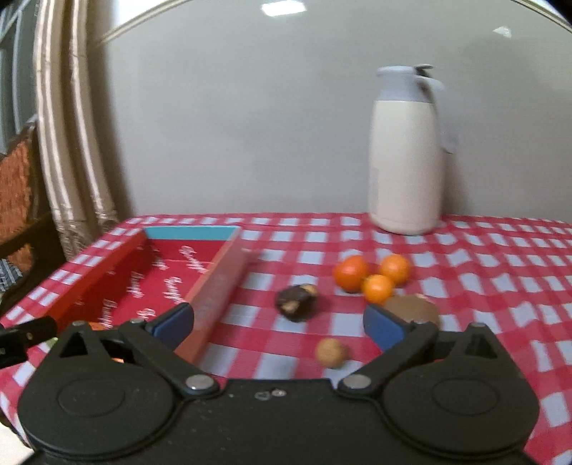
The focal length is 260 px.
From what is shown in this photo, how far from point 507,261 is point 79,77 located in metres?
0.995

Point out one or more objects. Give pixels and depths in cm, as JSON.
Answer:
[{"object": "small tan wrinkled nut", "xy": [331, 353], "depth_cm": 19.4}]

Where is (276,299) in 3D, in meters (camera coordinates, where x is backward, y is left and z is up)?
(-0.270, 0.003, -0.059)

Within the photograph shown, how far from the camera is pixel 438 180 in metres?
0.357

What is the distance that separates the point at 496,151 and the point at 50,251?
48.37 inches

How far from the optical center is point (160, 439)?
3.6 cm

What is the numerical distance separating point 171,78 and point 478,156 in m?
0.698

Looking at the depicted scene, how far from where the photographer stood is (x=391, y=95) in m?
0.323

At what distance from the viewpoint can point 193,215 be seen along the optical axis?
0.584 metres

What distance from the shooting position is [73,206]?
0.555 meters

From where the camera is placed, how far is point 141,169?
2.053 ft

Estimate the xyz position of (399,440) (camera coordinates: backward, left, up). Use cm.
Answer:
(-3.7, -2.3, -3.8)

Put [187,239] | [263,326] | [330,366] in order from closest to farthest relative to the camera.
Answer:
[330,366], [263,326], [187,239]

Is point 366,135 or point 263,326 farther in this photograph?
point 366,135

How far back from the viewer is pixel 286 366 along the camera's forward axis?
21.3 centimetres

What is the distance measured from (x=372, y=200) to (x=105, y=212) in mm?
669

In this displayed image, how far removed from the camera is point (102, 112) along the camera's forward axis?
57.3cm
